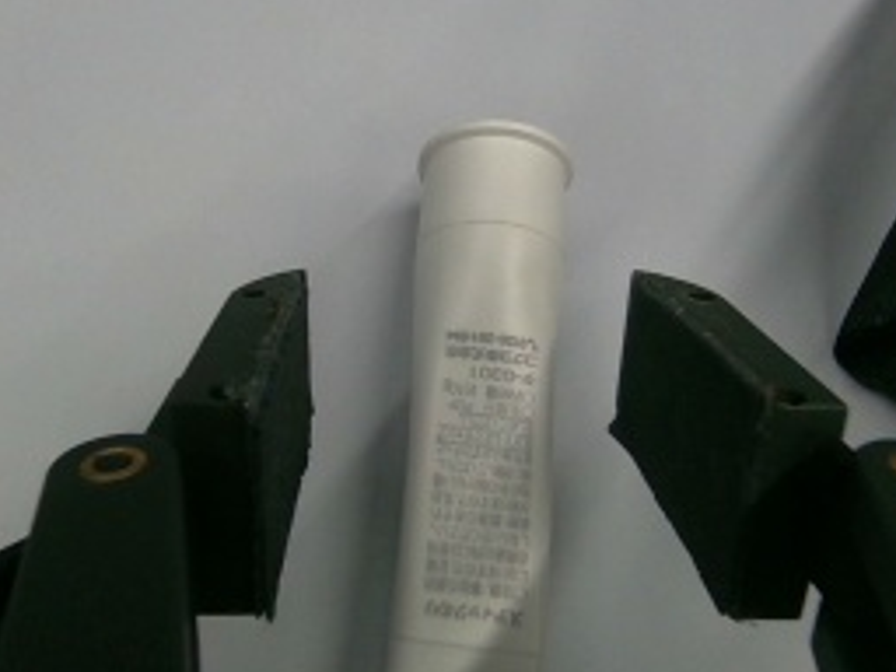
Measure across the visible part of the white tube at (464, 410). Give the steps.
Physical size ≈ 1.9 cm
Endpoints: (410, 407), (546, 415)
Size in pixels = √((546 − 410)² + (415 − 407)²) = 136 px
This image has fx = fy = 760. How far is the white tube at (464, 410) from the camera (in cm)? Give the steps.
Distance from the camera = focal length × physical size ÷ size in pixels = 760 × 1.9 ÷ 136 = 10.6 cm
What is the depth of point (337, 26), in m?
0.169
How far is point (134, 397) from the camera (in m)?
0.129
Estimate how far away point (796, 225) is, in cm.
14.7
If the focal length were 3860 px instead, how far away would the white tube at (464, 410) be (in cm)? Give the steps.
Distance from the camera = focal length × physical size ÷ size in pixels = 3860 × 1.9 ÷ 136 = 53.9 cm
